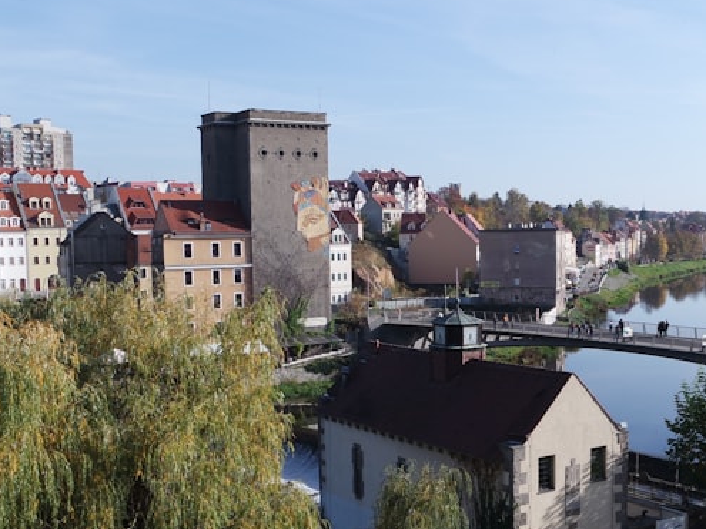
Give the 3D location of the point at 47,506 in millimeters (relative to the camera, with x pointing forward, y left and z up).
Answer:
(14941, 4711, -3763)

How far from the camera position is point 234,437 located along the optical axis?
16.4 metres

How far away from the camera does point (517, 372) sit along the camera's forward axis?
25837 millimetres

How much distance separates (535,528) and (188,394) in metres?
11.1

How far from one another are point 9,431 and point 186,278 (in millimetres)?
57989

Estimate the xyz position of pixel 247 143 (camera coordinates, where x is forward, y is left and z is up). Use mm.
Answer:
(74182, 7963, 9169)

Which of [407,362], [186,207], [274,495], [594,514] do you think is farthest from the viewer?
[186,207]

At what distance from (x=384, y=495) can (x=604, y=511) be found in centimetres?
709

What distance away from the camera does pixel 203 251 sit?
72852 millimetres

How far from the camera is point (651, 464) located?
3292 cm

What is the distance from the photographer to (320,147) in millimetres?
77180

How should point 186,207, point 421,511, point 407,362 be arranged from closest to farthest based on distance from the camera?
1. point 421,511
2. point 407,362
3. point 186,207

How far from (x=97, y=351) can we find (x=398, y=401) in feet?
40.3

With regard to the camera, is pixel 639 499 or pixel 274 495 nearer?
pixel 274 495

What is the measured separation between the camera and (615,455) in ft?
83.6

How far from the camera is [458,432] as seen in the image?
25.6 meters

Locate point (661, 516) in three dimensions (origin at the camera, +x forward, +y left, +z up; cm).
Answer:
(2683, -890, -729)

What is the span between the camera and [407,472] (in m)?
24.5

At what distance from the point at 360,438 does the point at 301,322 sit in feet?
156

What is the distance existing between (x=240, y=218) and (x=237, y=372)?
58.6 m

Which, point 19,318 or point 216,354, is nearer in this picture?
point 216,354

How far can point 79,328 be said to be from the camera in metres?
18.7

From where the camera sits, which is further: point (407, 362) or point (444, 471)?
point (407, 362)
